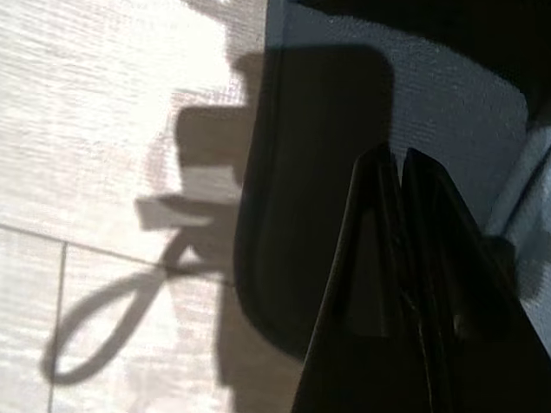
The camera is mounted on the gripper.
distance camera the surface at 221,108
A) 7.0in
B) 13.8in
A)
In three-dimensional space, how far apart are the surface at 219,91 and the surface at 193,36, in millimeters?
18mm
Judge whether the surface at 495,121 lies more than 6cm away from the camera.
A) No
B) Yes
B)
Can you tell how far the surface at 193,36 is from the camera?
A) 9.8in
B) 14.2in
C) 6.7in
C)
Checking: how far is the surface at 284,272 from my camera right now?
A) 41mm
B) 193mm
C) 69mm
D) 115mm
B)
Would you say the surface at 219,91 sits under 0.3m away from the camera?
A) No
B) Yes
B)
